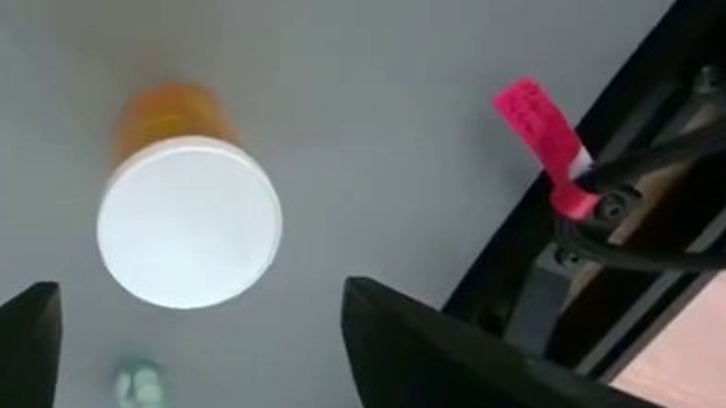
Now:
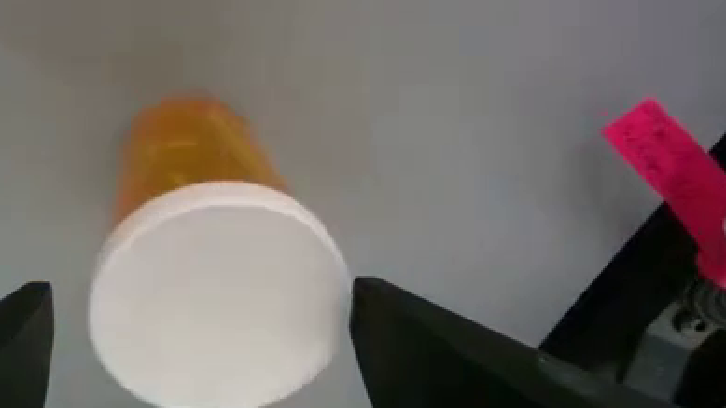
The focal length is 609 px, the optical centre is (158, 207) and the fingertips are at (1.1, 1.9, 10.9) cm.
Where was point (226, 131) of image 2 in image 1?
[202, 105]
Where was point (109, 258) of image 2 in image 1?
[109, 191]
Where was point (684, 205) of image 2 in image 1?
[546, 157]
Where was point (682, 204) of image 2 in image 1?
[545, 156]
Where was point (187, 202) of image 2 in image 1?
[164, 150]
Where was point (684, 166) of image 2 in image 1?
[548, 127]
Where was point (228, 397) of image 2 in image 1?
[199, 296]
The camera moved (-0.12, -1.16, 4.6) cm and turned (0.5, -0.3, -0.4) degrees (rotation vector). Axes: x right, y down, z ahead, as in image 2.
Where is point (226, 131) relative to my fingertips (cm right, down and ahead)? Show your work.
In image 1: (202, 105)
Lens distortion: small
Without the rotation = (202, 105) rotated by (-0.5, 0.3, 0.4) degrees = (206, 111)
Parallax in x = 206 - 226 = -20 px
Pixels from centre = 206 - 158 = 48 px
Depth = (focal length · move right - pixels from centre · move ahead) / parallax = (609 · (-0.12) - 48 · 4.6) / (-20) = (-73.08 - 220.8) / (-20) = -293.88 / (-20) = 14.7 cm
Right of the camera = (x - centre x) · depth / focal length = (226 - 158) · 14.7 / 609 = 1.6 cm
Down from the camera = (y - centre y) · depth / focal length = (131 - 207) · 14.7 / 609 = -1.8 cm
From the fingertips = (right, down, depth) - fingertips = (1.6, -1.8, 14.7) - (1.1, 1.9, 10.9) = (0.5, -3.7, 3.8) cm
Between the fingers? no
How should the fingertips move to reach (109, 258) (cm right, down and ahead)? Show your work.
In image 1: (109, 191)
Lens distortion: small
Without the rotation = (109, 191) rotated by (-0.5, 0.3, 0.4) degrees = (112, 196)
Parallax in y = 196 - 258 = -62 px
Pixels from centre = 196 - 207 = -11 px
Depth = (focal length · move down - pixels from centre · move ahead) / parallax = (609 · (-1.16) - (-11) · 4.6) / (-62) = (-706.44 - (-50.6)) / (-62) = -655.84 / (-62) = 10.6 cm
Right of the camera = (x - centre x) · depth / focal length = (109 - 158) · 10.6 / 609 = -0.9 cm
Down from the camera = (y - centre y) · depth / focal length = (258 - 207) · 10.6 / 609 = 0.9 cm
From the fingertips = (right, down, depth) - fingertips = (-0.9, 0.9, 10.6) - (1.1, 1.9, 10.9) = (-2.0, -1.0, -0.3) cm
Between the fingers? maybe
